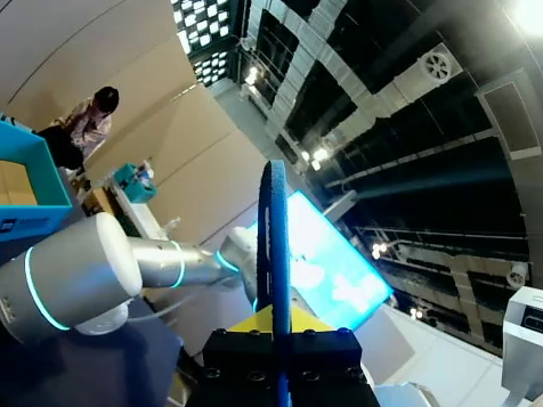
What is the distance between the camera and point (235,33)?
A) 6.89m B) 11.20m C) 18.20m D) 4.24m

A)

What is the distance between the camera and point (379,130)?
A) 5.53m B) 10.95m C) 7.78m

A)

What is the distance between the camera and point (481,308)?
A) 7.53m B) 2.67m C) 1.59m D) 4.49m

D)

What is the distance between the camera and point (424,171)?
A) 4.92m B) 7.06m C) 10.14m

A)

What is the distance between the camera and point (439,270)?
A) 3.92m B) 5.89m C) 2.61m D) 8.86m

B)

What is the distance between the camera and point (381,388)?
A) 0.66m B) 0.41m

B)

